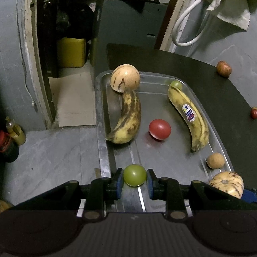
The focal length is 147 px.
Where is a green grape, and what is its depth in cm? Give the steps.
Position in the image: (134, 175)
Edges: (134, 164), (134, 187)
Size in the image = 187 - 164 = 23 px
Actual size ≈ 2.5 cm
Depth = focal length · actual size / size in the image = 147 · 2.5 / 23 = 16.0 cm
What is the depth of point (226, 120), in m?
0.30
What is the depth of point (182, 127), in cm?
24.7
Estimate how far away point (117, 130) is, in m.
0.18
